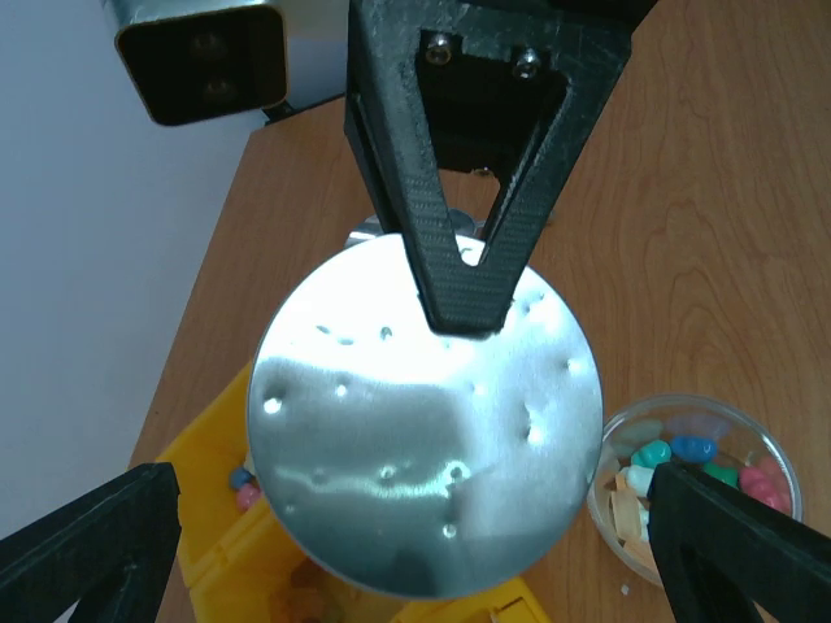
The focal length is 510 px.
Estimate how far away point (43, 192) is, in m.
0.515
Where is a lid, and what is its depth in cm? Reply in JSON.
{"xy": [425, 461], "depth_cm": 11.0}
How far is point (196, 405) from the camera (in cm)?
55.3
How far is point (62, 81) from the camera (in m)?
0.542
